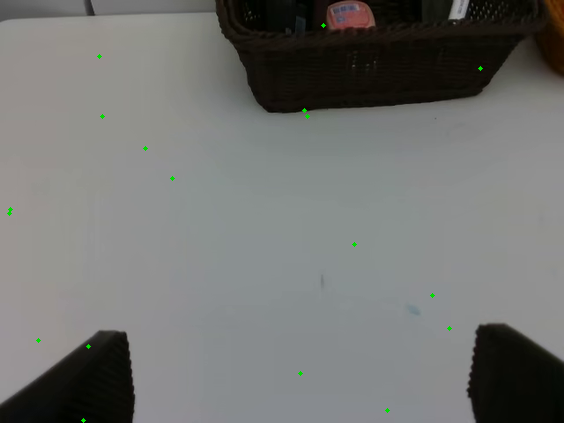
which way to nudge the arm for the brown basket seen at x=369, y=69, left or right right
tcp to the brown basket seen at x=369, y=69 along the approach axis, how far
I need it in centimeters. 25.8
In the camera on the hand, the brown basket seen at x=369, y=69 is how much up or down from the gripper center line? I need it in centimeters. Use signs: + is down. -2.5
